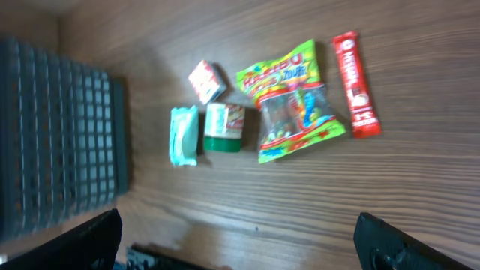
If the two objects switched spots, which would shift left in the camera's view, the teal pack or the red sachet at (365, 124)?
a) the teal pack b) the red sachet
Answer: b)
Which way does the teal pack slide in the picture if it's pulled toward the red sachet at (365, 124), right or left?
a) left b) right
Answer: b)
